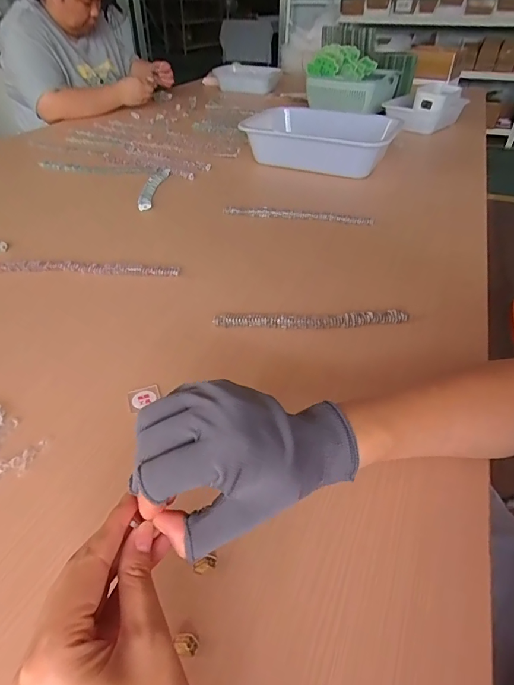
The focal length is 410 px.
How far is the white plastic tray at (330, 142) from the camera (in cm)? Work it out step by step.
Edge pixels: (238, 124), (392, 140)
Actual size ≈ 35.7 cm
Size in pixels = sqrt((392 - 238)^2 + (140 - 124)^2) = 155 px
Depth = focal length * actual size / size in pixels = 410 * 35.7 / 155 = 94.4 cm
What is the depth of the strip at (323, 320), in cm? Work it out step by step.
Edge pixels: (214, 323), (409, 317)
Actual size ≈ 23.1 cm
Size in pixels = sqrt((409 - 214)^2 + (323 - 317)^2) = 195 px
Depth = focal length * actual size / size in pixels = 410 * 23.1 / 195 = 48.6 cm
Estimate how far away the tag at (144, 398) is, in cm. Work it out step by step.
Edge pixels: (128, 404), (161, 394)
Actual size ≈ 3.3 cm
Size in pixels = sqrt((161 - 128)^2 + (404 - 394)^2) = 34 px
Depth = focal length * actual size / size in pixels = 410 * 3.3 / 34 = 39.8 cm
